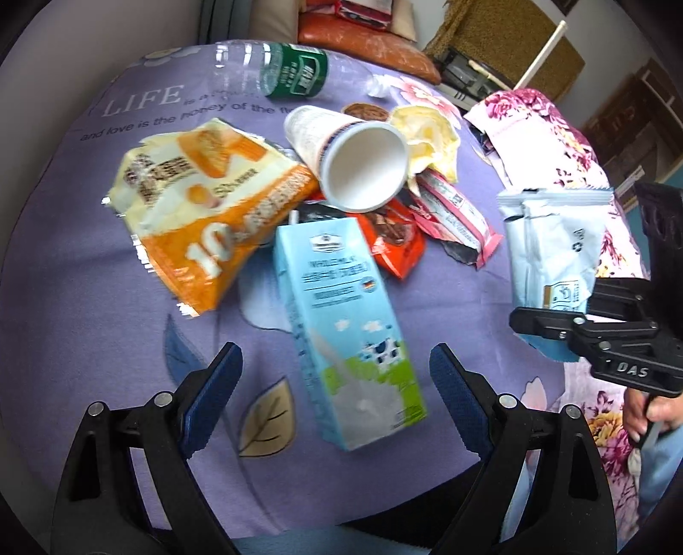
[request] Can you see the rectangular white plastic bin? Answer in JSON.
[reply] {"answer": false}
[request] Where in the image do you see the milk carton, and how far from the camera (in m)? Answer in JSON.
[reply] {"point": [342, 316], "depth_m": 0.127}
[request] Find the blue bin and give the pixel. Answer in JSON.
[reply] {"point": null}
